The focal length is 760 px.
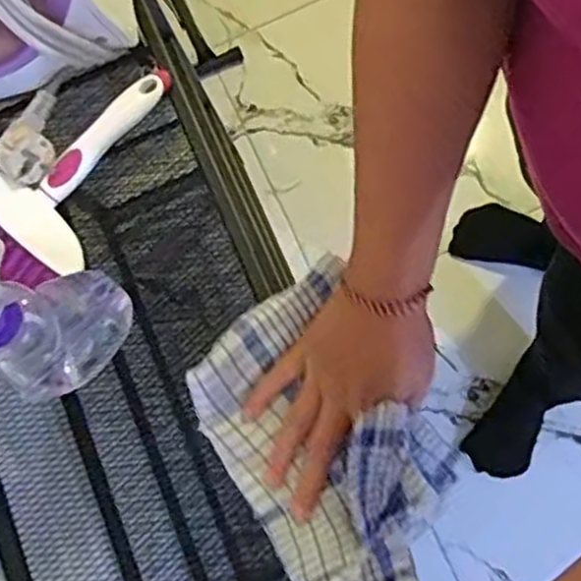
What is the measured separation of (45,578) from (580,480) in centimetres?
77.4

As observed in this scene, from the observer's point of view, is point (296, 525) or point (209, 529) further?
point (209, 529)

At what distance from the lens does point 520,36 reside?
1.280 ft

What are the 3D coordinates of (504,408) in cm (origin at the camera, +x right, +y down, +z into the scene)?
(32.2, 17.6, 115.1)

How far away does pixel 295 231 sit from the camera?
4.016 ft

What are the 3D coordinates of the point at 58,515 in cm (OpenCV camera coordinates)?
(-20.8, 20.0, 71.6)

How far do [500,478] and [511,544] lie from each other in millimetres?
91

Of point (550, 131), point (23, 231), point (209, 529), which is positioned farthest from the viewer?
point (209, 529)

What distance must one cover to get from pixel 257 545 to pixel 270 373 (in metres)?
0.55

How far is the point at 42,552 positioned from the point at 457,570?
0.65 meters

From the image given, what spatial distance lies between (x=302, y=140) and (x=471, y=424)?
20.75 inches

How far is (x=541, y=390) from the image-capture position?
1138 millimetres

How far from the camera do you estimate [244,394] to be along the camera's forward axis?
0.52 metres

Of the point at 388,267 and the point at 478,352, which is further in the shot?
the point at 478,352

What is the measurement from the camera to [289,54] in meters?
1.27

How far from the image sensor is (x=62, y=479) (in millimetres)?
725

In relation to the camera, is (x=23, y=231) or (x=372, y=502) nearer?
(x=372, y=502)

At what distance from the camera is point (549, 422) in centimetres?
115.1

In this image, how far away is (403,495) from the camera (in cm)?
50.4

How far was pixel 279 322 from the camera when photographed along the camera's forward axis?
0.52 m

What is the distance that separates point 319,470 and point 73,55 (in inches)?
13.26

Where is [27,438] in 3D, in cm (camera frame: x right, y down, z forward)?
(-23.7, 13.2, 71.2)

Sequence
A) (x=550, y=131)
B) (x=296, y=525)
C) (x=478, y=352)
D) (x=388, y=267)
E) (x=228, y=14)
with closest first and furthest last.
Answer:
(x=550, y=131) < (x=388, y=267) < (x=296, y=525) < (x=478, y=352) < (x=228, y=14)
